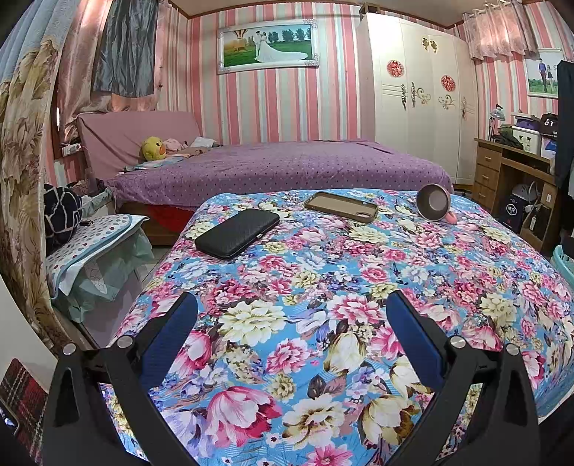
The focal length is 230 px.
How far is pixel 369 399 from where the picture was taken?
138 millimetres

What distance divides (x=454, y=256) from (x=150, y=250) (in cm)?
81.0

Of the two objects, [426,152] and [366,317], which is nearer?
[366,317]

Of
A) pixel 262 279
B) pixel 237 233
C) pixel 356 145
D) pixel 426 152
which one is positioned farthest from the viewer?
pixel 426 152

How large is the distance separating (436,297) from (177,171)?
4.270 feet

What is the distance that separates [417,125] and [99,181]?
299.6 centimetres

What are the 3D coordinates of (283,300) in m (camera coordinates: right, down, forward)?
(-0.004, 0.075, 0.248)

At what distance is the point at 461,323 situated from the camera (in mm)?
182

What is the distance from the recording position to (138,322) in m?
0.21

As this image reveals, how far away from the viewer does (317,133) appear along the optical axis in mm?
2785

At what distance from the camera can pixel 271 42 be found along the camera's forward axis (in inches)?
87.48

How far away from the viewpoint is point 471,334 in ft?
0.54

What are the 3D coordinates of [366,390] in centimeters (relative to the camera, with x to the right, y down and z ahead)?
(6.4, 12.8, 14.6)

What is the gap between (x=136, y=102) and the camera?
1461mm

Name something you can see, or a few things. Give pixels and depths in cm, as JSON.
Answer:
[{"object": "phone case", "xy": [341, 206], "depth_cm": 47.5}, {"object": "black case", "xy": [237, 233], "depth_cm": 37.1}]

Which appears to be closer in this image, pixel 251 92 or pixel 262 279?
pixel 262 279

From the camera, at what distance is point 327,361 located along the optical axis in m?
0.18

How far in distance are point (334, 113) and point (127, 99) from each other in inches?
94.60
